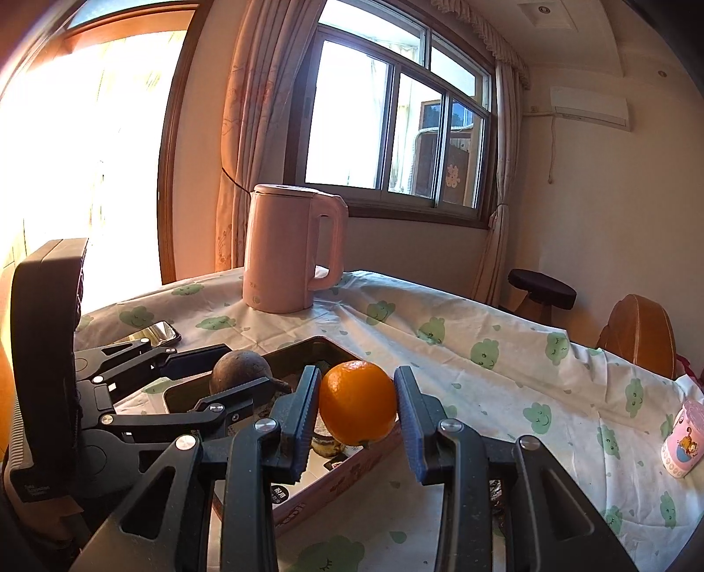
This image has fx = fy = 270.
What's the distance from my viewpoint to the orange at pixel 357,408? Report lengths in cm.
10 cm
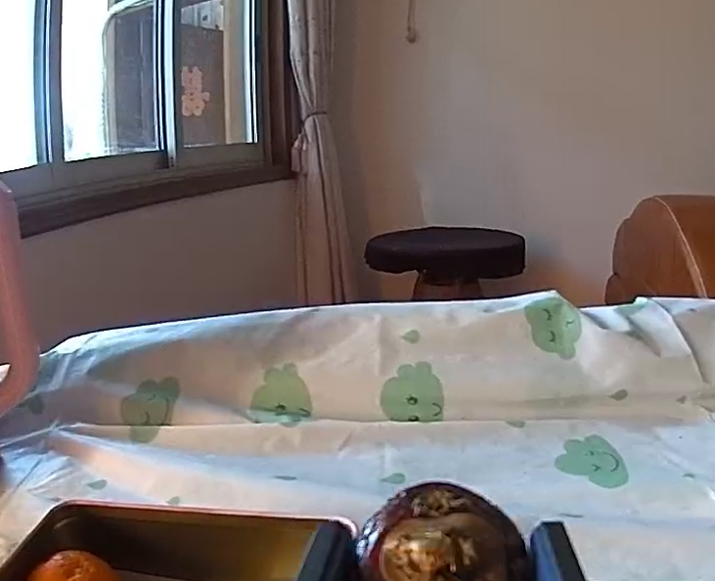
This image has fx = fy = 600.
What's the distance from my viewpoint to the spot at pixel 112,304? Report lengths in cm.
151 cm
